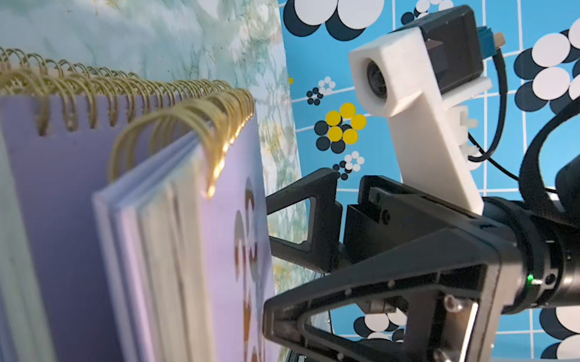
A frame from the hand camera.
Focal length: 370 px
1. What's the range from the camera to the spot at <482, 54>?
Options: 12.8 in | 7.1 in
7.1 in
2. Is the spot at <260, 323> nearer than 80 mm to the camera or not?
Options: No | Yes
No
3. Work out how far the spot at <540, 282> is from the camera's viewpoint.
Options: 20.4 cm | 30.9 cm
20.4 cm
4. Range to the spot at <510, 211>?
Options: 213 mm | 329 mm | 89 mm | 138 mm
213 mm
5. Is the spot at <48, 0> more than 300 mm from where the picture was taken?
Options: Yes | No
No
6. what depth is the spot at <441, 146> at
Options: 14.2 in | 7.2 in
7.2 in
